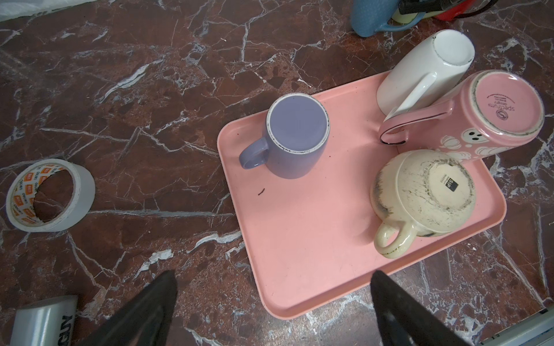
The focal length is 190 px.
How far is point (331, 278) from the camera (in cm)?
26.5
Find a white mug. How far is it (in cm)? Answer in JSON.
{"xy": [430, 71], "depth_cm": 24.3}
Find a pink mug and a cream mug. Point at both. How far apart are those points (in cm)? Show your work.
Pink mug: at (487, 117), depth ≈ 20.1 cm
Cream mug: at (424, 186), depth ≈ 20.9 cm
Difference across the image ≈ 9.1 cm
Depth difference = 20.9 − 20.1 = 0.8 cm
Distance = √(difference across the image² + depth difference²) = √(9.1² + 0.8²) = 9.1 cm
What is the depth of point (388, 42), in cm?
37.0
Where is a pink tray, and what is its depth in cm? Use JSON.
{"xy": [308, 224], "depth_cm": 28.1}
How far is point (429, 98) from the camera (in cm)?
26.5
